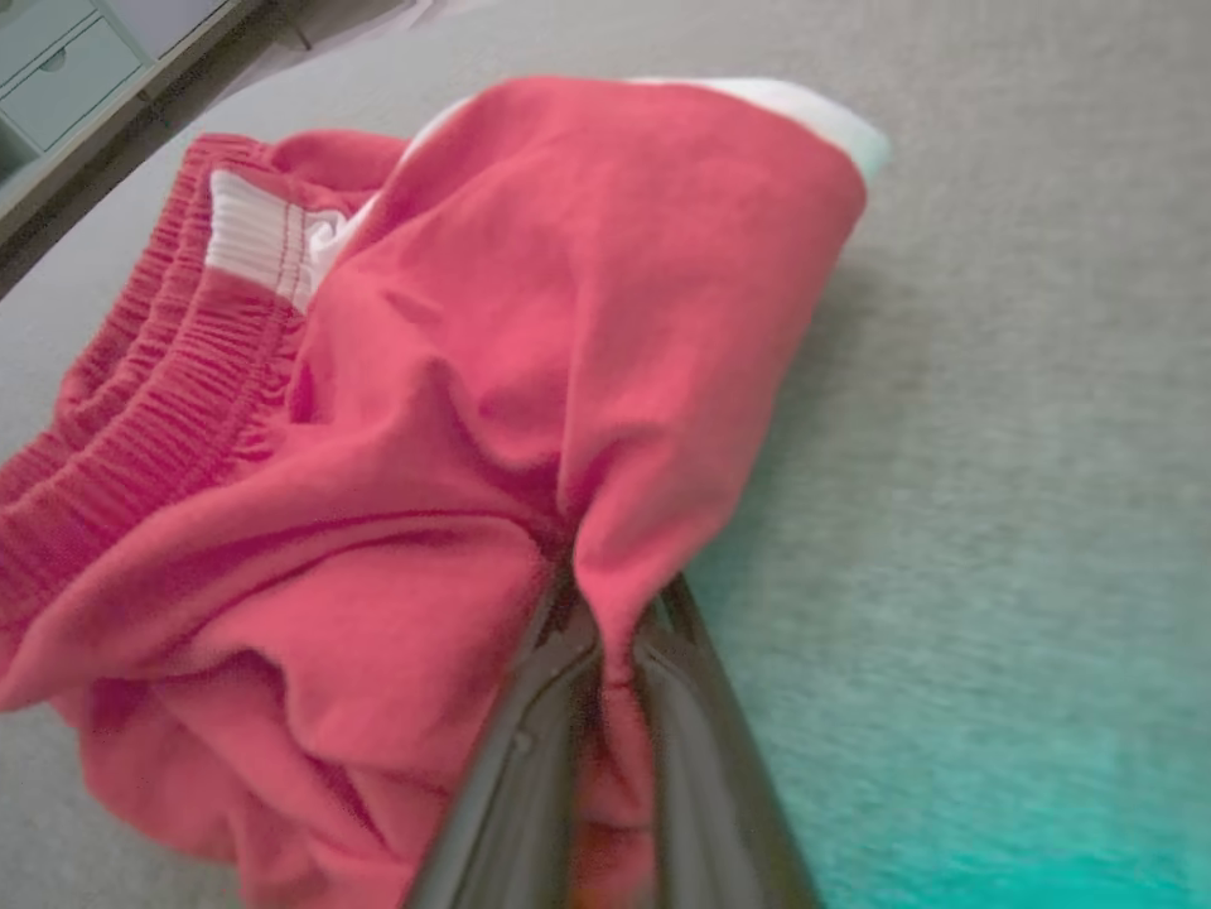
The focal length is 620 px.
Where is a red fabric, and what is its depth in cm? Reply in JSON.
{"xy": [406, 417], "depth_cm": 8.7}
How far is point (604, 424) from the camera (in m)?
0.079
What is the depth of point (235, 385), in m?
0.121
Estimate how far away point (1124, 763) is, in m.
0.071
